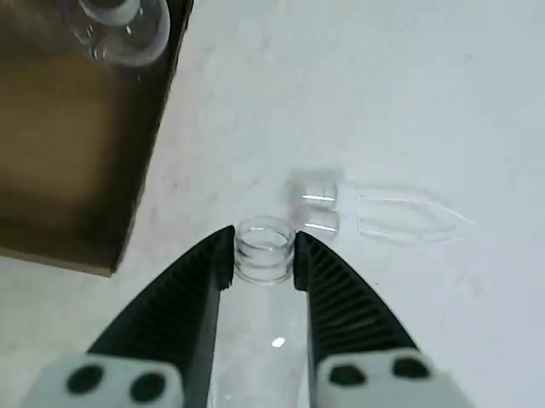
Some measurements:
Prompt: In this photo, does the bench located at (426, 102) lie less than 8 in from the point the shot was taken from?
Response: No.

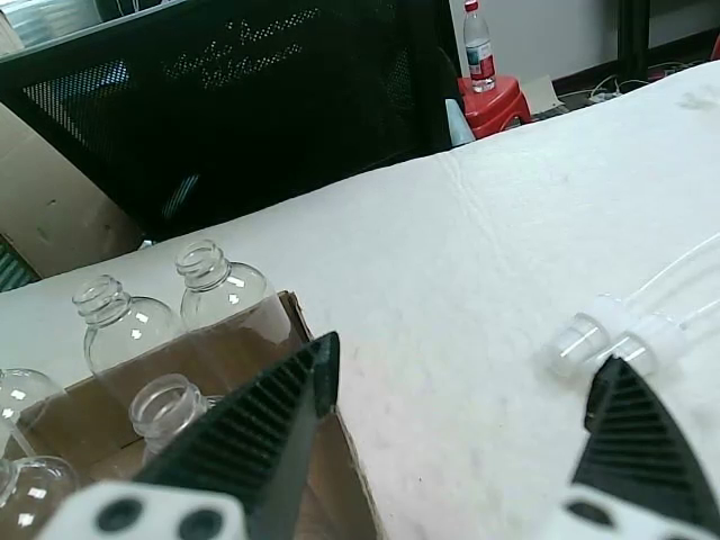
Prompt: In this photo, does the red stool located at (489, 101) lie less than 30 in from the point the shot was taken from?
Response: No.

